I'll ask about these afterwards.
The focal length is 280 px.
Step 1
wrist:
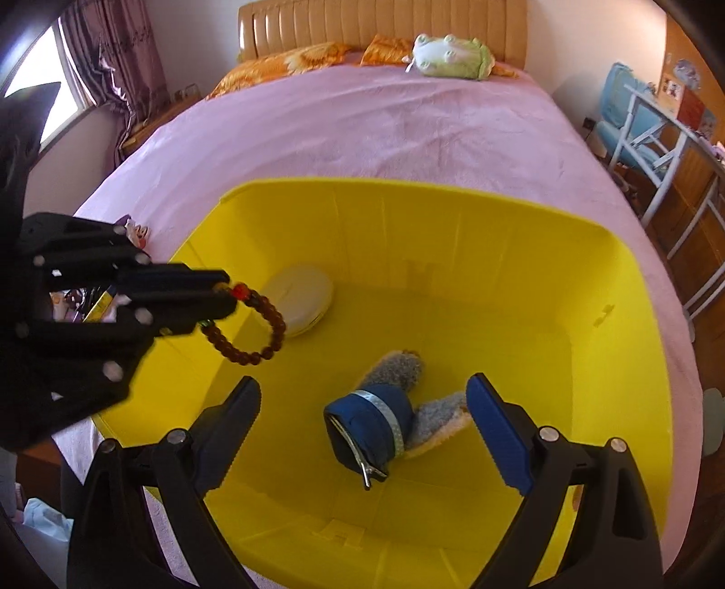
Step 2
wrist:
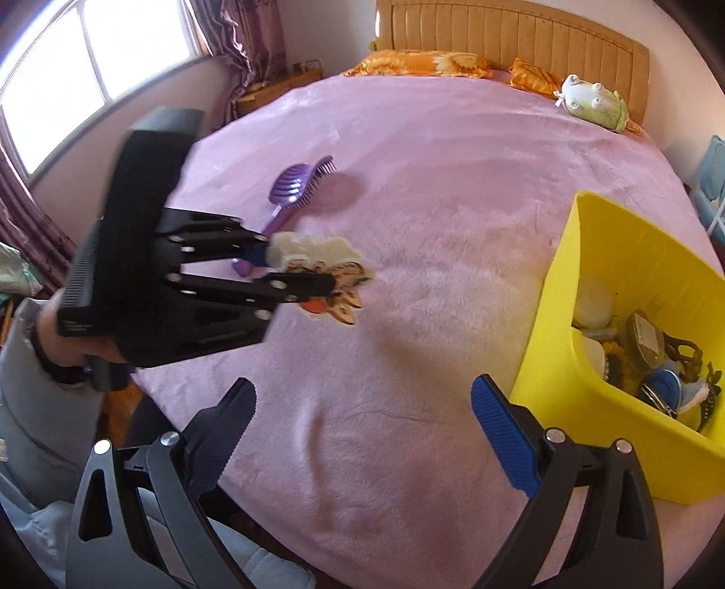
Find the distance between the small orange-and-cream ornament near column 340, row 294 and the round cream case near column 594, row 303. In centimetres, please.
25.9 centimeters.
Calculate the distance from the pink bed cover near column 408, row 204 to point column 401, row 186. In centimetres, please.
4.9 centimeters.
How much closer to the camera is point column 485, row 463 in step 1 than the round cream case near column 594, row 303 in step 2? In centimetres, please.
4.8 centimeters.
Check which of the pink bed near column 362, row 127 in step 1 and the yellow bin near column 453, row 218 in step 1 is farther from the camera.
The pink bed.
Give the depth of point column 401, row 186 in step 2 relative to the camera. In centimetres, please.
37.8 centimeters.
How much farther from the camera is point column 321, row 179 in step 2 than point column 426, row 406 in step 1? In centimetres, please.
24.1 centimeters.
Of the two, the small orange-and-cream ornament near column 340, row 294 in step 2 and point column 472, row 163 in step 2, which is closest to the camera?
The small orange-and-cream ornament near column 340, row 294 in step 2.
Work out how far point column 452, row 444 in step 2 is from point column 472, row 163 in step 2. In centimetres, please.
43.1 centimeters.
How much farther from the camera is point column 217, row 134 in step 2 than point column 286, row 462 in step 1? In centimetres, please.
60.5 centimeters.
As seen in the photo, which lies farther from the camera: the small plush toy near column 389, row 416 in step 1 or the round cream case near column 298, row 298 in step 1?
The round cream case.
